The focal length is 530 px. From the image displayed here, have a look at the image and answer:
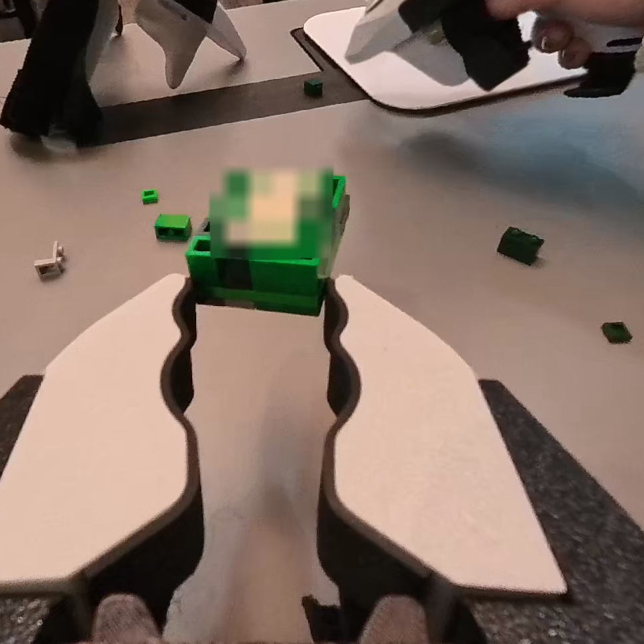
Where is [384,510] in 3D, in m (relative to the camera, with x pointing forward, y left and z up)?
(0.073, -0.008, -0.025)

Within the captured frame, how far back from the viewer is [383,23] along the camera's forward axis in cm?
27.6

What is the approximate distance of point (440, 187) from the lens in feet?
0.953

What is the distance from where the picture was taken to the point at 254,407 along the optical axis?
194 millimetres

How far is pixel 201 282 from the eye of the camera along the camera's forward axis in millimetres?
128

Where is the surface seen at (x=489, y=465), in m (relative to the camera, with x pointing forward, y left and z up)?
(0.081, -0.023, -0.021)

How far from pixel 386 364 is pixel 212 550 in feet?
0.321

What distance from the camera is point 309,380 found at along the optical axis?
8.02 inches

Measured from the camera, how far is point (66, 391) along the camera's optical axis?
8.5cm

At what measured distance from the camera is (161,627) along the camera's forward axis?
139 millimetres

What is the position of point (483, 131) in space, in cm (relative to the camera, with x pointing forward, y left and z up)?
(32.8, -9.2, 11.1)

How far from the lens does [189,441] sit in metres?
0.079

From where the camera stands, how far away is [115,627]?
0.055 meters
